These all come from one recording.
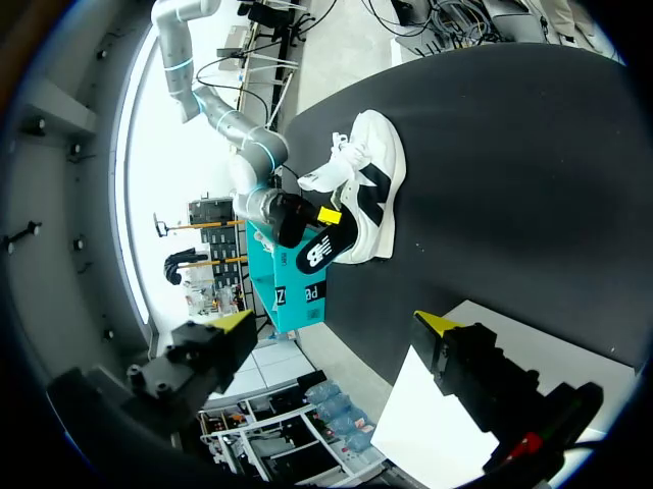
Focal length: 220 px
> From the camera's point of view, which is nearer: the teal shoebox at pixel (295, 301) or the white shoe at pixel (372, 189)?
the white shoe
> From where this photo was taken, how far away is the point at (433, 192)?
roughly 12.2 inches
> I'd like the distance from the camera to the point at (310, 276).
roughly 23.7 inches
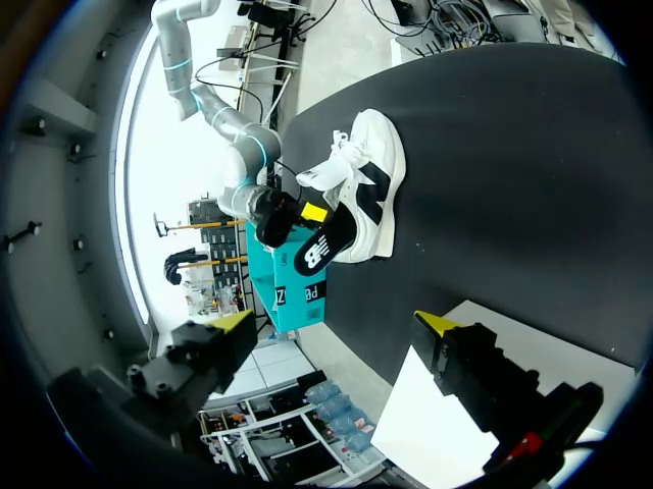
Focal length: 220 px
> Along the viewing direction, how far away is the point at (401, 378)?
roughly 8.3 inches
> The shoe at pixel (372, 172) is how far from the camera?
roughly 13.3 inches
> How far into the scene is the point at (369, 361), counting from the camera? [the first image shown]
roughly 19.6 inches
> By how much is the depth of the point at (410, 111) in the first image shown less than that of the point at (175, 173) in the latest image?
83.9 inches
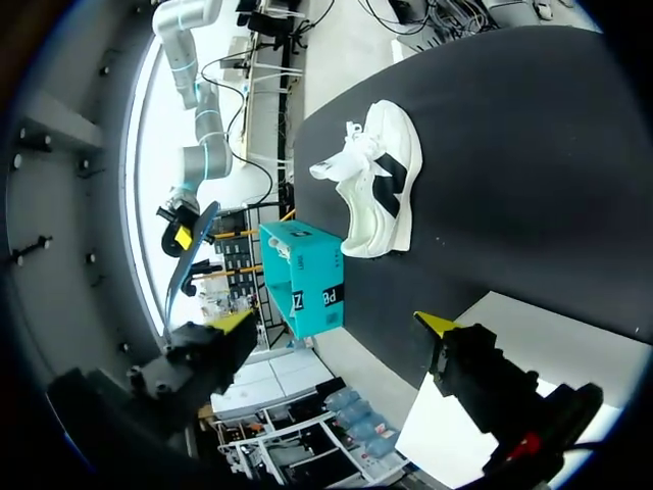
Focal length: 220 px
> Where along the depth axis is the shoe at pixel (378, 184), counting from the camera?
roughly 12.8 inches
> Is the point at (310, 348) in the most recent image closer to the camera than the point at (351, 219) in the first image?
no
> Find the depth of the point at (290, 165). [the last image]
roughly 120.7 inches
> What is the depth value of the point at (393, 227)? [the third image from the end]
roughly 15.2 inches
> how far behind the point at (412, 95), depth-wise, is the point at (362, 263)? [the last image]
roughly 8.7 inches
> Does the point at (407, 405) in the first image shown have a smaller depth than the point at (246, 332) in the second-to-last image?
no
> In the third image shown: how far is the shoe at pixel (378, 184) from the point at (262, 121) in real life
roughly 133.8 inches
